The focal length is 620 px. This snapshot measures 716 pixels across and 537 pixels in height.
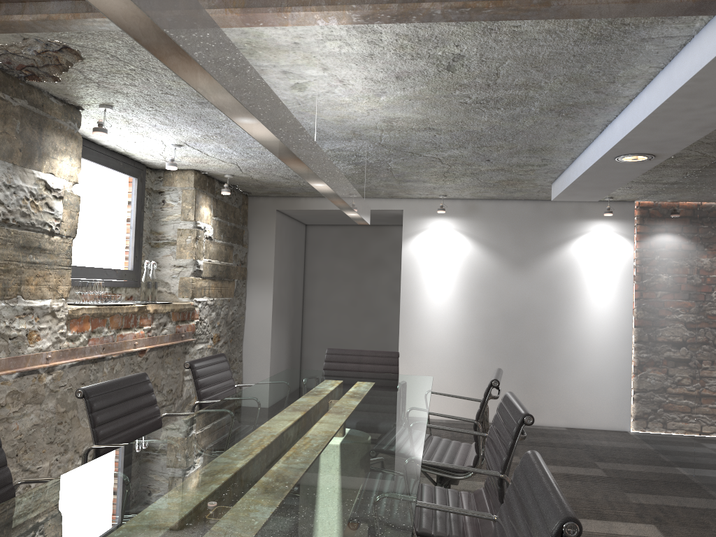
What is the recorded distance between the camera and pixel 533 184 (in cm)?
515

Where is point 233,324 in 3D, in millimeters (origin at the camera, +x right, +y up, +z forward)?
(-1190, -530, 5913)

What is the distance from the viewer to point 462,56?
245 cm

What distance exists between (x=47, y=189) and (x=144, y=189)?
177cm

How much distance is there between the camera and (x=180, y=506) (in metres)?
1.40

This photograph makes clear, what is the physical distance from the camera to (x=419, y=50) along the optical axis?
241cm

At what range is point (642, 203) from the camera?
5.59m

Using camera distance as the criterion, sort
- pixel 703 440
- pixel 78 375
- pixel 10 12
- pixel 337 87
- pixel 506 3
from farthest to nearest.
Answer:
pixel 703 440, pixel 78 375, pixel 337 87, pixel 10 12, pixel 506 3

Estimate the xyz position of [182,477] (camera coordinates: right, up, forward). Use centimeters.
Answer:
(-45, -54, 160)

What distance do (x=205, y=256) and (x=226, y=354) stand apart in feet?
3.43

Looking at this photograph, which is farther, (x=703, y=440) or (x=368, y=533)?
(x=703, y=440)

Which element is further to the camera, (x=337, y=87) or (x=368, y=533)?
(x=337, y=87)

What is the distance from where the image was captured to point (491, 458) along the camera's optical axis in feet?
7.20

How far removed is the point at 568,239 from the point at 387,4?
449cm

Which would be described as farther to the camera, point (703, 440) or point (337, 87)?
point (703, 440)

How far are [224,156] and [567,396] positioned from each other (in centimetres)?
382

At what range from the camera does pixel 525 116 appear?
3230mm

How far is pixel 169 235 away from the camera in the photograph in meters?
5.03

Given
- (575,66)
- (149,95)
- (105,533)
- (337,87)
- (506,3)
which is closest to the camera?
(105,533)

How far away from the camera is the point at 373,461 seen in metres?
1.82

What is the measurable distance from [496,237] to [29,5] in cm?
465

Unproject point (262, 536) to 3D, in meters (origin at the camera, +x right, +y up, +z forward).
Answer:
(-0.19, -0.54, 1.24)

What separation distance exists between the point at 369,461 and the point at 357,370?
2.09 m
